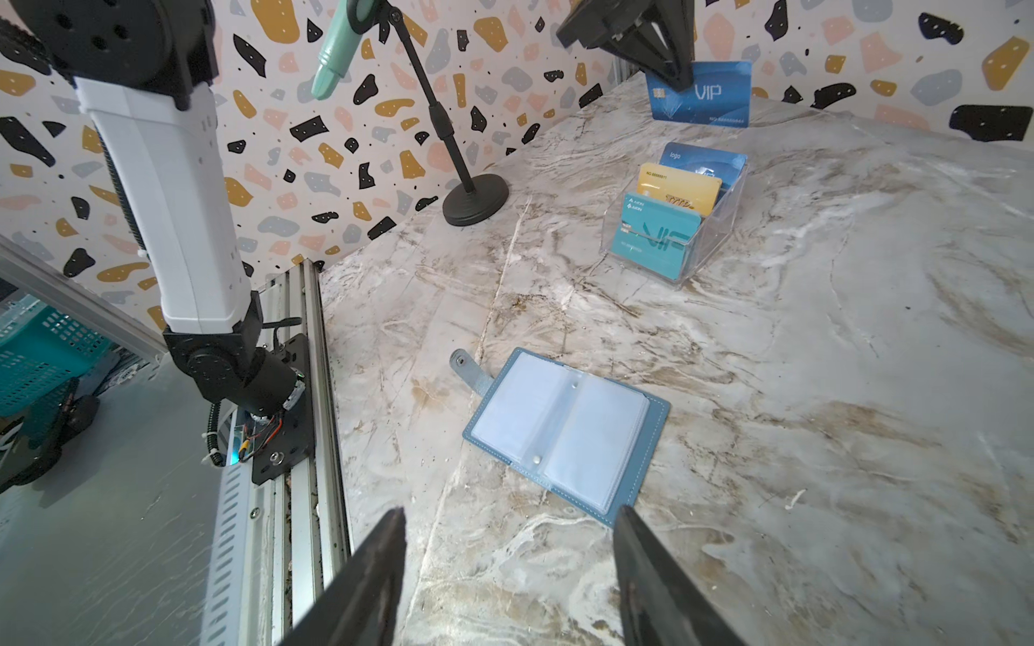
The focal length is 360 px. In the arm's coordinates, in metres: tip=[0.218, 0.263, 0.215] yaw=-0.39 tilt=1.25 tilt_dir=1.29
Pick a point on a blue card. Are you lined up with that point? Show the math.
Blue card: at (716, 102)
Going straight down, the gripper lands at: (600, 623)
Error right in the image ≈ 0.163 m
Error up in the image ≈ 0.290 m
Image right, in the arm's axes = (cos(yaw), sin(yaw)) = (cos(-0.39), sin(-0.39)) = (0.925, -0.380)
Image up, in the arm's axes = (-sin(yaw), cos(yaw)) = (0.380, 0.925)
Move = error right × image right + error up × image up = 0.163 × (0.925, -0.380) + 0.290 × (0.380, 0.925) = (0.261, 0.206) m
Goal = tip + move = (0.218, 0.263) + (0.261, 0.206) = (0.479, 0.469) m
Length of the move = √(0.261² + 0.206²) = 0.333 m
Lined up (within 0.02 m)? 0.333 ≥ 0.02, so no
